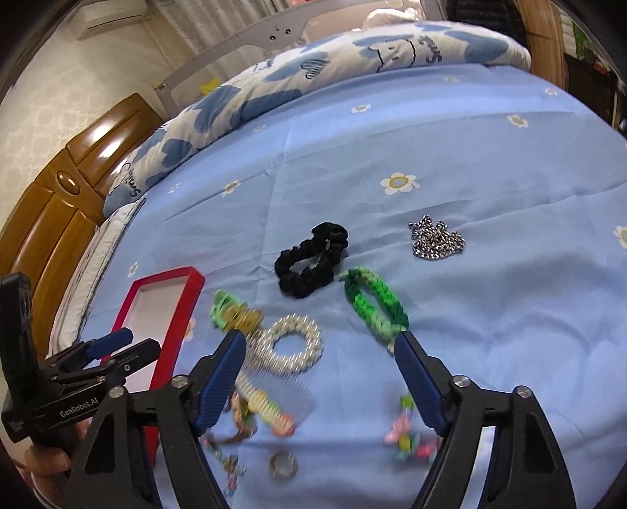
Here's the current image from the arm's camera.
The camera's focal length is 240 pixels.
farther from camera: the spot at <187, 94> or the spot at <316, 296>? the spot at <187, 94>
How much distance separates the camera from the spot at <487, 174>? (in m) 0.235 m
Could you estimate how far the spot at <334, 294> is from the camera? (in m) 0.227 m
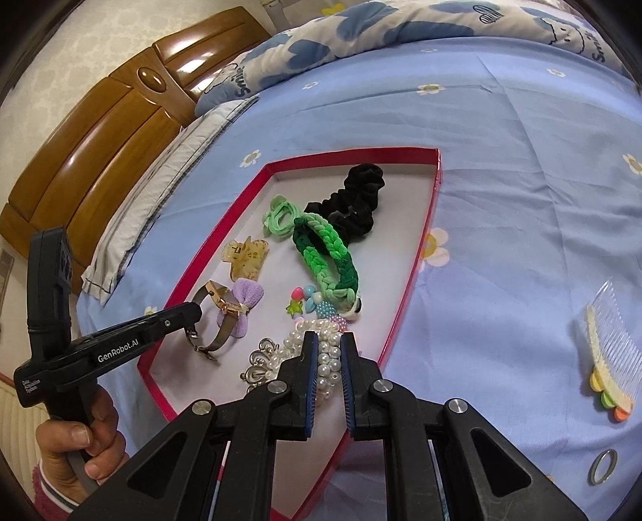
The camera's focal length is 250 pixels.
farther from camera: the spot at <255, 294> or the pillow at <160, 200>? the pillow at <160, 200>
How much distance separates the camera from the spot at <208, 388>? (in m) 0.172 m
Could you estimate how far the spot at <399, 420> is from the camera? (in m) 0.058 m
